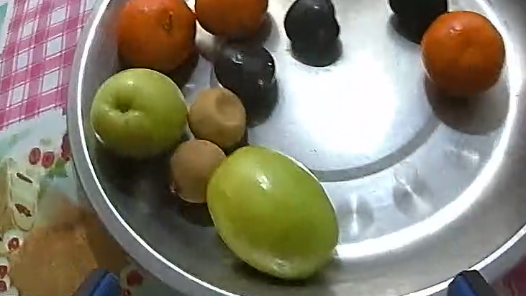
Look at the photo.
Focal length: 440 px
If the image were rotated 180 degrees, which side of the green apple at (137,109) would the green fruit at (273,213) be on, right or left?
left

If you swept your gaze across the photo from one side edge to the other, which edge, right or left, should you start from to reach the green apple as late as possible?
right

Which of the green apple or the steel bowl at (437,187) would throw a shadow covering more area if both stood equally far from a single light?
the steel bowl

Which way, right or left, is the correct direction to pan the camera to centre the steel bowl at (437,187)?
right

